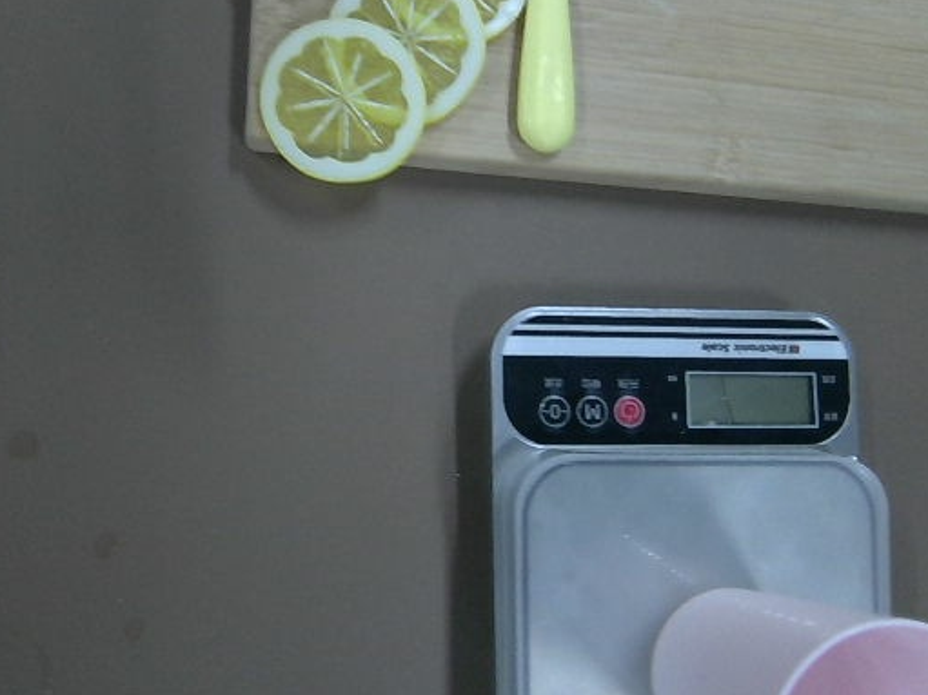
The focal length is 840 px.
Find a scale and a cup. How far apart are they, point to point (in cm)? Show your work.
Scale: pixel (674, 463), depth ≈ 30.1 cm
Cup: pixel (772, 683), depth ≈ 22.2 cm
Gap across the image ≈ 4.7 cm
Depth gap = 30.1 - 22.2 = 7.9 cm
Straight-line distance = √(gap across the image² + depth gap²) = √(4.7² + 7.9²) = 9.2 cm
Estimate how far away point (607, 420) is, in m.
0.313
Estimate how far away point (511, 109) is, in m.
0.318
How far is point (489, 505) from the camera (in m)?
0.327
